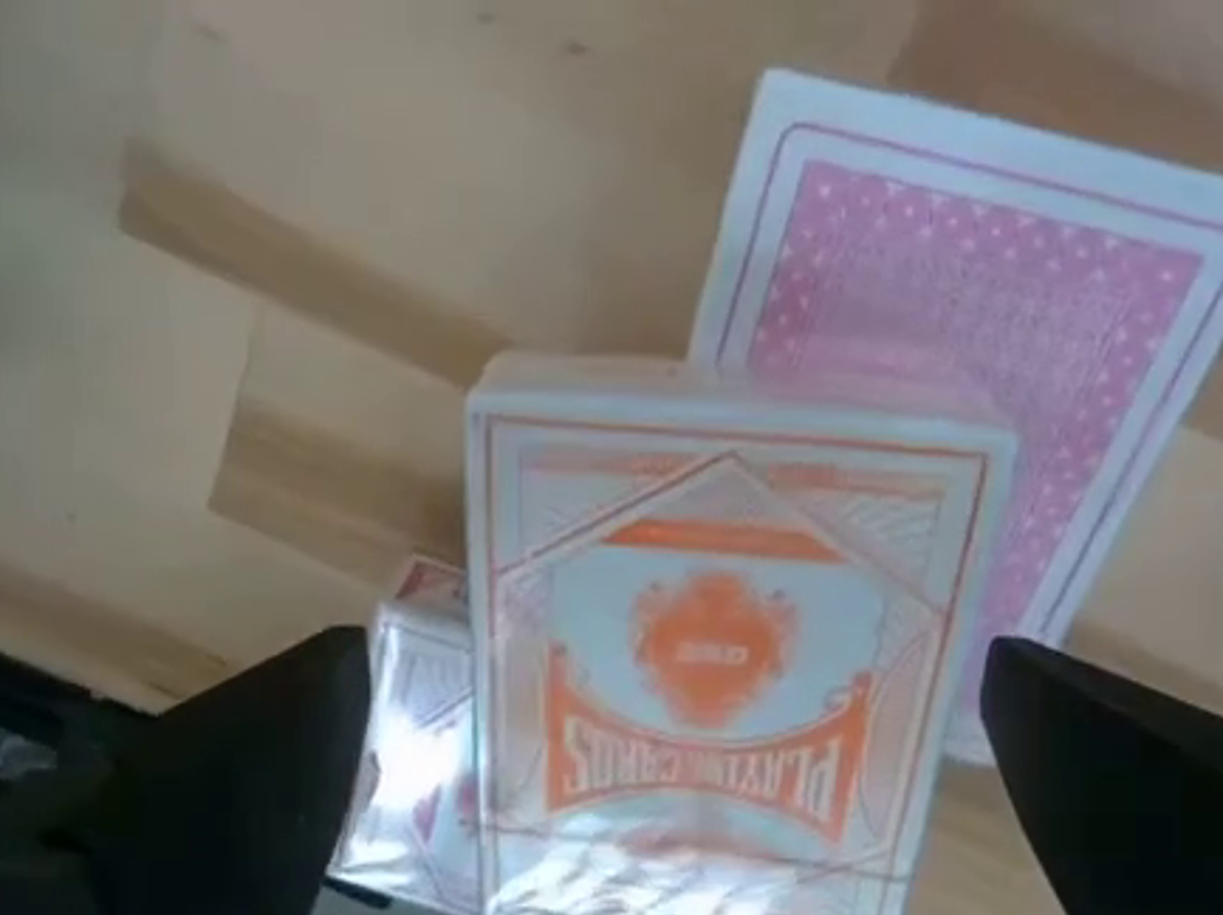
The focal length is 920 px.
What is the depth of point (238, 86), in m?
0.134
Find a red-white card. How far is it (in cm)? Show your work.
Position in the image: (961, 252)
Edges: (700, 304), (1174, 425)
Span in the image = √((1174 - 700)² + (425 - 304)²) = 489 px
Actual span ≈ 6.4 cm
Depth = focal length × actual span / span in the image = 920 × 6.4 / 489 = 12.0 cm
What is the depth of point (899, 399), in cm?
11.0
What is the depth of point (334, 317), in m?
0.148
